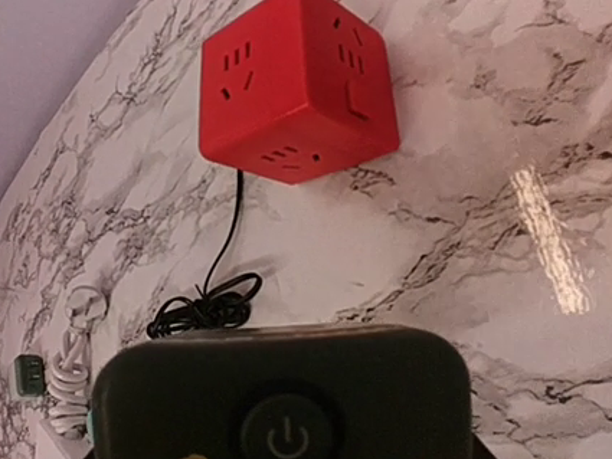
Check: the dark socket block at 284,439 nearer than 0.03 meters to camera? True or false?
false

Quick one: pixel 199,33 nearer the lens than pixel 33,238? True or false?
true

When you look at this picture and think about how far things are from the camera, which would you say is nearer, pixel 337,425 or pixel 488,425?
pixel 337,425

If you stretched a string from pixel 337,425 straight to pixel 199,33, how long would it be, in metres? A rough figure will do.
0.31 meters

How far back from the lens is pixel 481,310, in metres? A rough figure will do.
0.17 meters

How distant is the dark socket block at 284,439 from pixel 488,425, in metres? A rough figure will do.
0.13 meters

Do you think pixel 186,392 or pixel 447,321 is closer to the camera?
pixel 186,392

